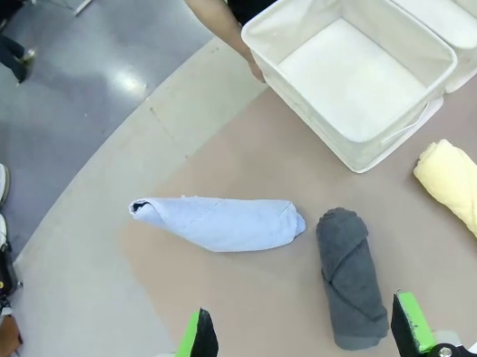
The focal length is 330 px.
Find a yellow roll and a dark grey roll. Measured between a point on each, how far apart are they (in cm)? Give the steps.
Yellow roll: pixel (452, 179), depth ≈ 42.6 cm
Dark grey roll: pixel (357, 312), depth ≈ 44.1 cm
Difference in the image plane ≈ 23.8 cm
Depth difference = 44.1 - 42.6 = 1.5 cm
Distance = √(difference in the image plane² + depth difference²) = √(23.8² + 1.5²) = 23.8 cm
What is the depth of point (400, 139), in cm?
50.0
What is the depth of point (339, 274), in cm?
45.8
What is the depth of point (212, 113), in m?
1.647
